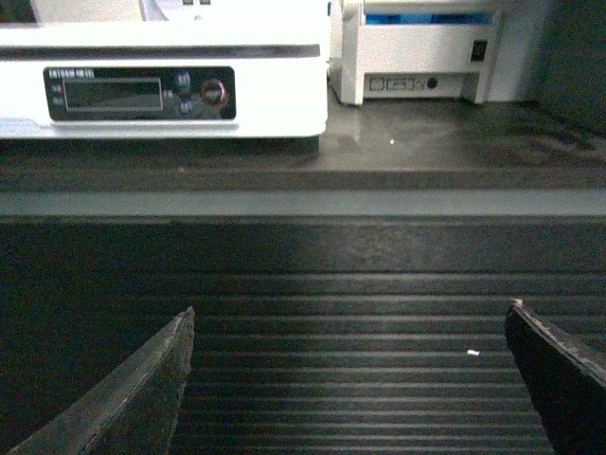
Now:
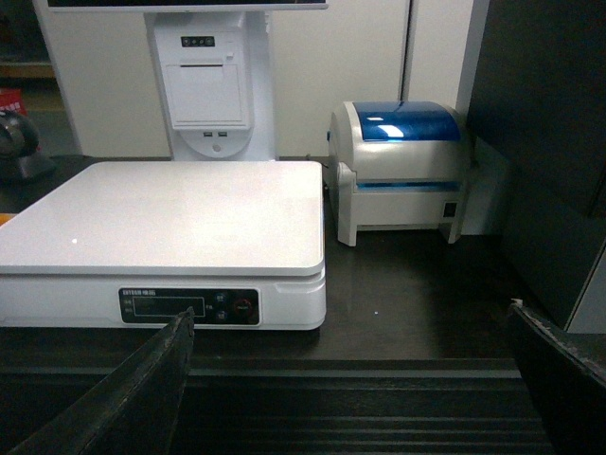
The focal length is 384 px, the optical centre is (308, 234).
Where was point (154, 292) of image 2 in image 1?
[92, 72]
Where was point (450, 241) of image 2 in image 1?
[476, 100]
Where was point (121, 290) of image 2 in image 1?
[47, 70]
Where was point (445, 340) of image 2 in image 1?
[485, 159]
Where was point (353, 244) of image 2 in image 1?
[360, 101]
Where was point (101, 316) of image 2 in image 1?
[22, 116]
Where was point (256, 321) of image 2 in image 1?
[232, 115]
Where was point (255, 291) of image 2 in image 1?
[229, 69]
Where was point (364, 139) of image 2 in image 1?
out of view
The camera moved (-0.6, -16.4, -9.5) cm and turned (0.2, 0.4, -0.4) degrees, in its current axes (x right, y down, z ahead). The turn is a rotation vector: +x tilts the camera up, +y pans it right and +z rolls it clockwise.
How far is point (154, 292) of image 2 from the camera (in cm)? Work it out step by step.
In image 1: (92, 72)
Lens distortion: small
With the camera's turn undone = (92, 72) rotated by (-0.2, -0.4, 0.4) degrees = (90, 71)
Disparity in y = 71 − 292 = -221 px
Pixels from centre = 71 − 234 = -163 px
Depth = (focal length × move down − pixels from centre × move ahead) / disparity = (384 × (-16.4) − (-163) × (-9.5)) / (-221) = (-6297.6 − 1548.5) / (-221) = -7846.1 / (-221) = 35.5 cm
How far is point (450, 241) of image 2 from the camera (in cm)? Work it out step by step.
In image 1: (476, 100)
Lens distortion: small
With the camera's turn undone = (476, 100) rotated by (-0.2, -0.4, 0.4) degrees = (474, 103)
Disparity in y = 103 − 241 = -138 px
Pixels from centre = 103 − 234 = -131 px
Depth = (focal length × move down − pixels from centre × move ahead) / disparity = (384 × (-16.4) − (-131) × (-9.5)) / (-138) = (-6297.6 − 1244.5) / (-138) = -7542.1 / (-138) = 54.7 cm
